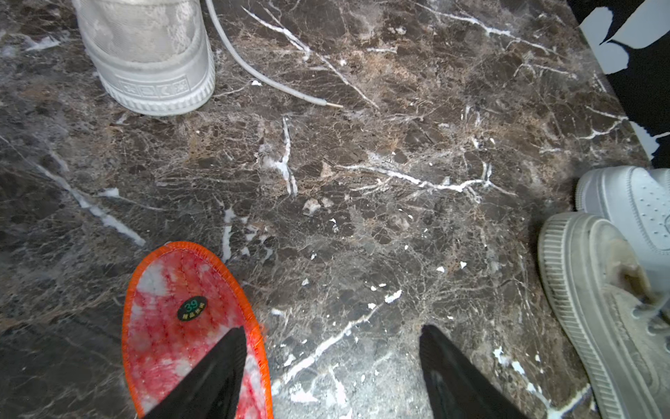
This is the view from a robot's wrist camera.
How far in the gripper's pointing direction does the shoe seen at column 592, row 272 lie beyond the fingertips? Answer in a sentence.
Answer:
I'd say 10.9 cm.
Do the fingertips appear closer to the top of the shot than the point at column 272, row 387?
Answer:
Yep.
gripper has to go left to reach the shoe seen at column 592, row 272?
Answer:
nope
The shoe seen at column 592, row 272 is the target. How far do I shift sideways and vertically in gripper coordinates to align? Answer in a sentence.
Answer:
Move the gripper 25.1 cm to the right and 6.9 cm down.
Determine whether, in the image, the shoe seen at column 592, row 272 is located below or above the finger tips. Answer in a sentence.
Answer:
In the image, the shoe seen at column 592, row 272 is above the finger tips.
